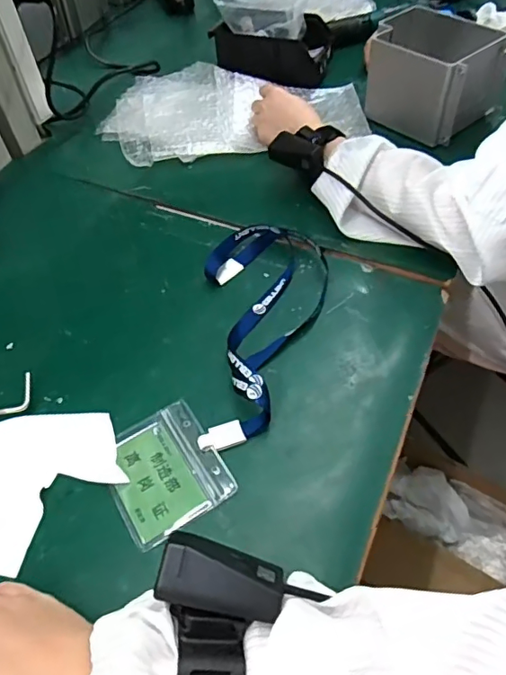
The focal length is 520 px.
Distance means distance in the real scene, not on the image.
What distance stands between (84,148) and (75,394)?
399mm

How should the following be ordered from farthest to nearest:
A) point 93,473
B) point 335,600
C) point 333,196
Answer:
point 333,196, point 93,473, point 335,600

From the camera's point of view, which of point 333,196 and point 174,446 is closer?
point 174,446

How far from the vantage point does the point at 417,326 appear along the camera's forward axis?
487 mm

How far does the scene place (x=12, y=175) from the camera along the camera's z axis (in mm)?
679

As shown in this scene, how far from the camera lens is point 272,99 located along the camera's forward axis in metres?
0.659

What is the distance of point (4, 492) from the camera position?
412mm

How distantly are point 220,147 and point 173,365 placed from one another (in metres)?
0.334

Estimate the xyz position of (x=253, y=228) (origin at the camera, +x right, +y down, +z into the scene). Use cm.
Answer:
(0.1, -11.9, 56.1)

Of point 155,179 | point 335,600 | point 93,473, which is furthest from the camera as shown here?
point 155,179

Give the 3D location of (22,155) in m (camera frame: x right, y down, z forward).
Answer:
(-0.312, -0.245, 0.696)

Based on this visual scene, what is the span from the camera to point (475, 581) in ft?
2.686

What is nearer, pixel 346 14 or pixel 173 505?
pixel 173 505

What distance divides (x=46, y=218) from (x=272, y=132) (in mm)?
301

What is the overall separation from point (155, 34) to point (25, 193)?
52.7 cm

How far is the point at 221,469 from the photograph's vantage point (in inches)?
16.35

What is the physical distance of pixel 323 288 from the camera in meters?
0.524

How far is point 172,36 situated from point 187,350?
78.2 centimetres

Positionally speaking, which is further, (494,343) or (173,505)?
(494,343)

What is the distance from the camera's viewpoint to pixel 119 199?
0.634m

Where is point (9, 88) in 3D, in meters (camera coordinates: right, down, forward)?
(-0.305, -0.312, 0.644)

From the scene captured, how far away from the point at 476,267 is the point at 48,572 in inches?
17.83

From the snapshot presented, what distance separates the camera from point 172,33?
0.989 metres
